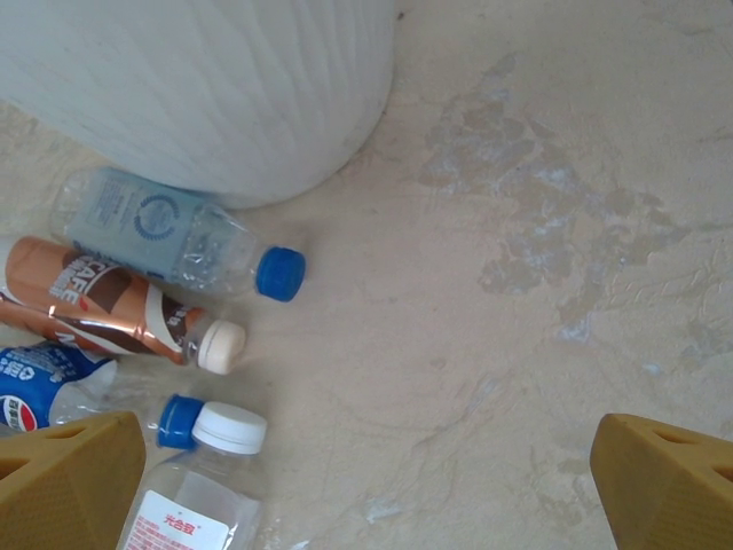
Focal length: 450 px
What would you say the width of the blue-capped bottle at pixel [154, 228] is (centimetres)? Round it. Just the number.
5
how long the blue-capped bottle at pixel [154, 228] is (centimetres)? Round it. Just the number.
16
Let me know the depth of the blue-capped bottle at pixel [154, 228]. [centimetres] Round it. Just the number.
27
